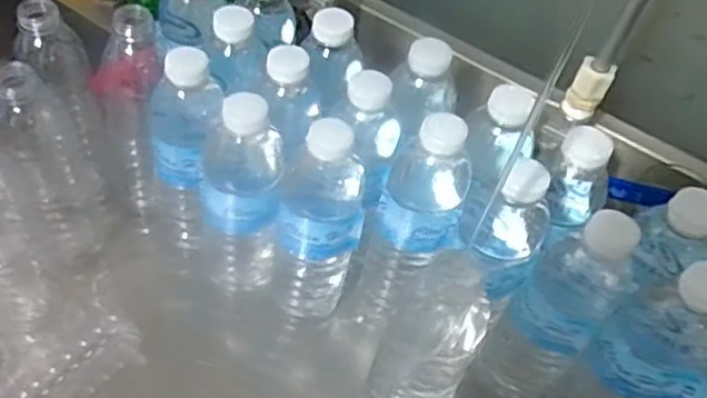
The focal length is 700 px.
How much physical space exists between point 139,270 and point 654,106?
0.51 m

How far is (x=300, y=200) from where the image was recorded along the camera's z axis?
0.51 meters

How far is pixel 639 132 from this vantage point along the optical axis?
68.5 centimetres

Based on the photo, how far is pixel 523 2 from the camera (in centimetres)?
81.0

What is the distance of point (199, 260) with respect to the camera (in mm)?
649

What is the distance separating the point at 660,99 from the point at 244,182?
408 mm

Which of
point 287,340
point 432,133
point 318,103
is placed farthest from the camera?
point 287,340

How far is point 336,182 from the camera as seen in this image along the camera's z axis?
0.49 m

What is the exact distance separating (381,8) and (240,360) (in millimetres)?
393

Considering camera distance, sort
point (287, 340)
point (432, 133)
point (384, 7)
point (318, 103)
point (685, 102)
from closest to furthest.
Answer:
point (432, 133), point (318, 103), point (287, 340), point (685, 102), point (384, 7)

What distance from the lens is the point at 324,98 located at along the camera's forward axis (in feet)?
1.84

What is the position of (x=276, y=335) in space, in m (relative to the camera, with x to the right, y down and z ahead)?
(-0.071, 0.123, 0.625)

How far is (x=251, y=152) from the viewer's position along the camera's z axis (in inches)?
19.89

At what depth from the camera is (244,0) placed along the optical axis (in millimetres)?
591

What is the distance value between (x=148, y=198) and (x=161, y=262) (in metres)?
0.07

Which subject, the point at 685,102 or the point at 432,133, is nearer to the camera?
the point at 432,133

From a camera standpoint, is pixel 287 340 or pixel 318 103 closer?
pixel 318 103

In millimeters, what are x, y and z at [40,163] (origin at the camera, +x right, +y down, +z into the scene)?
(-257, -29, 556)

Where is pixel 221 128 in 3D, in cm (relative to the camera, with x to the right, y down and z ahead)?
(-9.5, -4.9, 49.5)

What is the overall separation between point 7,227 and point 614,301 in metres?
0.49

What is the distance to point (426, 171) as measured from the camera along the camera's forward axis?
52.5 cm

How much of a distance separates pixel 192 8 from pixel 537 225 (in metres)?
0.34

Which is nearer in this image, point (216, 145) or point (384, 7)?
point (216, 145)
